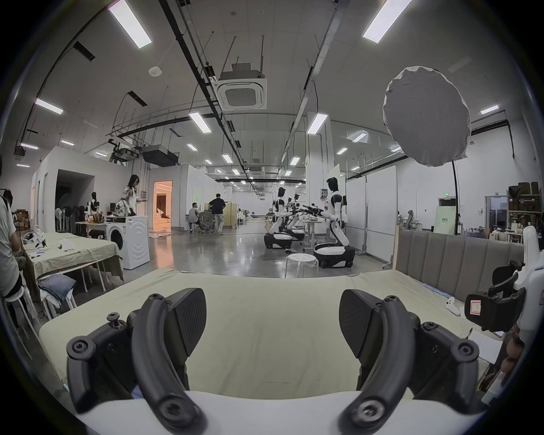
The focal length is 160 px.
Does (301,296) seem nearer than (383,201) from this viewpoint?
Yes

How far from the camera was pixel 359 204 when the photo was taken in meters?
3.589

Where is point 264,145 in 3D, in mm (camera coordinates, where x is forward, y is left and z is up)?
(8579, 442, 4133)

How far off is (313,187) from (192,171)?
5.622 metres

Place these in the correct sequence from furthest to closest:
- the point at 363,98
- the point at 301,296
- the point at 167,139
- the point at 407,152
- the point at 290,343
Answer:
the point at 167,139, the point at 363,98, the point at 407,152, the point at 301,296, the point at 290,343

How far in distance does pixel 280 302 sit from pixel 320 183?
603.1 centimetres

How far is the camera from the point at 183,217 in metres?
6.681

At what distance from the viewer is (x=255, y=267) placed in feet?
9.163

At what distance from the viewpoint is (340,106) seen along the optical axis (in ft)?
16.172

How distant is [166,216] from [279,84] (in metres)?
7.431

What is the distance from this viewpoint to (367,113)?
5.048m

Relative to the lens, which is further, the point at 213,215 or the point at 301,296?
the point at 213,215

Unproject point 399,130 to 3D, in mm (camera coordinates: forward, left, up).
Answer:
(999, -1131, 782)

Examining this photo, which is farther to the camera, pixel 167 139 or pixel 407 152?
pixel 167 139

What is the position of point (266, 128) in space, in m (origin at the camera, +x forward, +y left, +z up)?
(7.021, 0.280, 4.347)

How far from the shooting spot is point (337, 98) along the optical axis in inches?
176.69

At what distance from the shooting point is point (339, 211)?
252.8 cm

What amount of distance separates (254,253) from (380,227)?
9.344 ft

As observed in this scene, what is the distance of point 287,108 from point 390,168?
5053 mm

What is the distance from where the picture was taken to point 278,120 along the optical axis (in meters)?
6.425

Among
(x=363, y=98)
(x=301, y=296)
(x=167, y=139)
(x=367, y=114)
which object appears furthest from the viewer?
(x=167, y=139)

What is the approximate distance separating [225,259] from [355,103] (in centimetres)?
676.2

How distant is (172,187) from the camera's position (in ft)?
21.560
